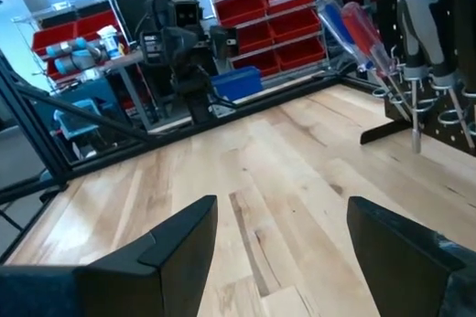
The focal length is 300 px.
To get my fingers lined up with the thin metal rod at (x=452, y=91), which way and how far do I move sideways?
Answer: Estimate: 176 millimetres right.
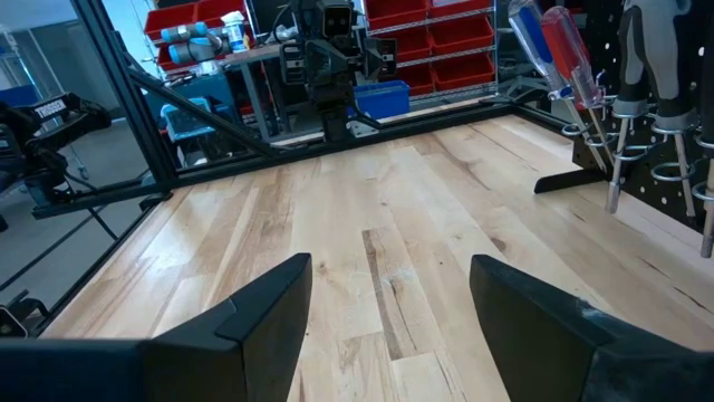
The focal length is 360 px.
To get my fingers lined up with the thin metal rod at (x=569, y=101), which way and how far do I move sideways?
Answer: Estimate: 201 millimetres right.
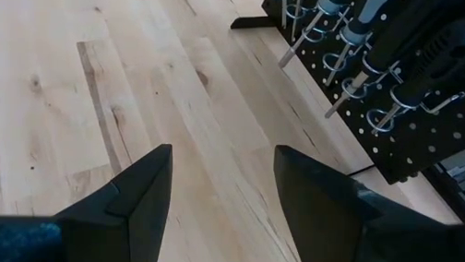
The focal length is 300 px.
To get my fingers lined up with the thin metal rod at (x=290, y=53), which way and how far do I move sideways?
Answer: Estimate: 109 millimetres right.
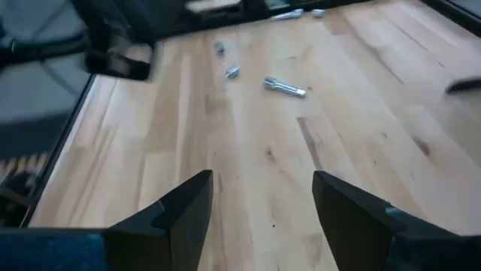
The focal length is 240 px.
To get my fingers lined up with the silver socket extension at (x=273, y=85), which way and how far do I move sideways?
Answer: Estimate: 40 millimetres right.
